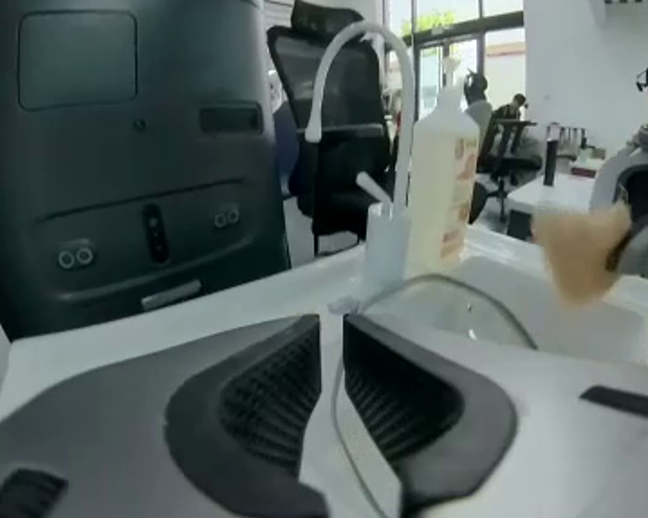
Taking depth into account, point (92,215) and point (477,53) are 6.129 metres apart.
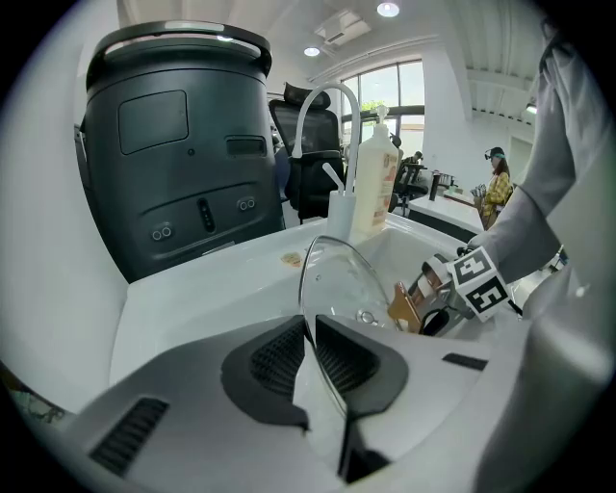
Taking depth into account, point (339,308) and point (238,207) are 0.382 metres apart.
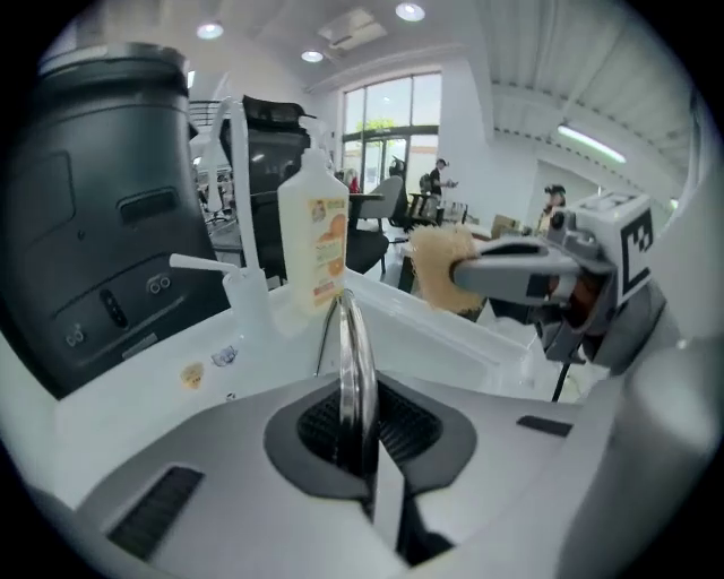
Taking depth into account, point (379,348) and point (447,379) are 0.127 metres apart.
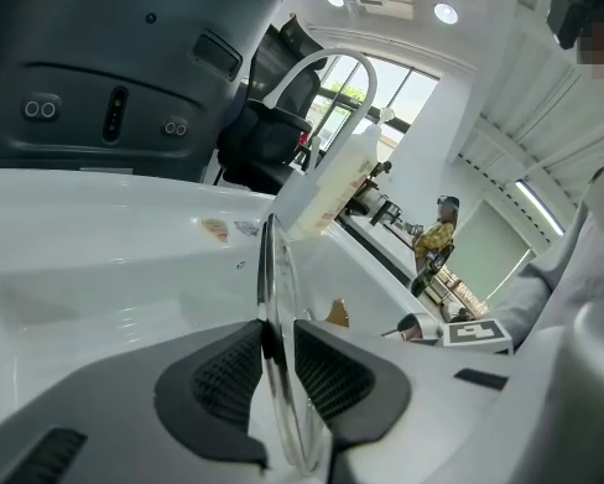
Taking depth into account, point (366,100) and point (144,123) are 0.375 metres apart.
